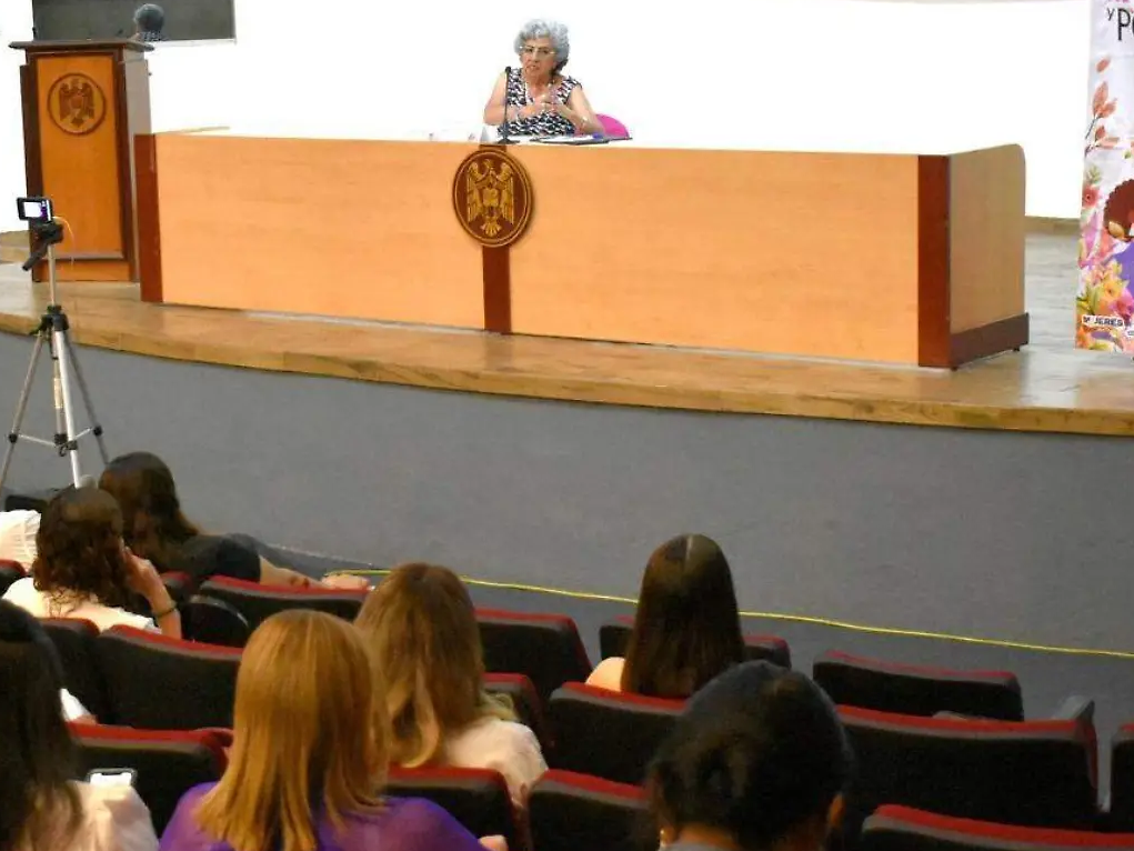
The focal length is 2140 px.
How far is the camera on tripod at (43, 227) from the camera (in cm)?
690.6
